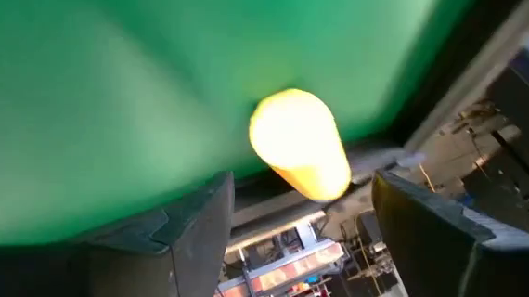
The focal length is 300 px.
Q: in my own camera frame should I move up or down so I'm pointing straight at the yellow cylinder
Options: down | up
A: up
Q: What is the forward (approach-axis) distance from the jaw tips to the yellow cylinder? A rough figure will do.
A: 9 mm
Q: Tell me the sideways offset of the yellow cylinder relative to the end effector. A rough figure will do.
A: left 5 mm
